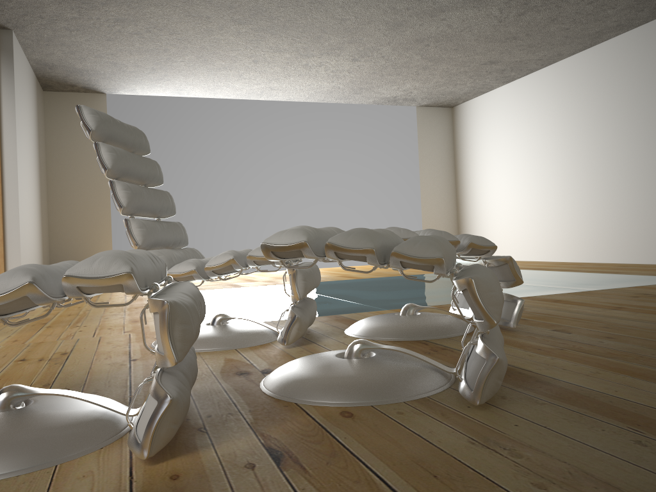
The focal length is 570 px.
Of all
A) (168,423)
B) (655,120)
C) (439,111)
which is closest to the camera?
(168,423)

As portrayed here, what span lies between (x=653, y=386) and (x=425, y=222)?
759cm

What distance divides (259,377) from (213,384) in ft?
0.46

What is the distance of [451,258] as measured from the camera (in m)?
1.58

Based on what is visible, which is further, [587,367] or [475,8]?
[475,8]

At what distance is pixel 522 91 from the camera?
7.57 meters

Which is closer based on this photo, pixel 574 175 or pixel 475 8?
pixel 475 8

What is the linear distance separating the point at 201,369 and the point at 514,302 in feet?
4.08

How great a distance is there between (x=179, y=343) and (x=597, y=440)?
0.80 metres

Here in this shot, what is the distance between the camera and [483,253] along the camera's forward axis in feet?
7.45

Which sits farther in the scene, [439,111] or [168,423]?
[439,111]

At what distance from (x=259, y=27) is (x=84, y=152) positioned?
3.26 metres

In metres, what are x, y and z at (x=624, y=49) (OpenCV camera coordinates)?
(3.15, -1.90, 6.03)

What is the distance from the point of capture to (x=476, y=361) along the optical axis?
1.31 metres

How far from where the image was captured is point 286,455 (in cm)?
106

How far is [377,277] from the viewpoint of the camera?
19.2 feet

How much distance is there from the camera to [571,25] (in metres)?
5.72

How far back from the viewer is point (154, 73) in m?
6.64

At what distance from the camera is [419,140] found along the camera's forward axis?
29.4 feet

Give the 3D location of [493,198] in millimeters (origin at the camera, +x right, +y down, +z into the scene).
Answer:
(2403, -436, 8240)

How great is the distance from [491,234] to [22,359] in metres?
7.14

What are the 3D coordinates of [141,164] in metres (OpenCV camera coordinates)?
(-0.81, -0.28, 2.45)

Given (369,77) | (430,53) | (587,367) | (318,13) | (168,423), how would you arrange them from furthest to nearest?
1. (369,77)
2. (430,53)
3. (318,13)
4. (587,367)
5. (168,423)
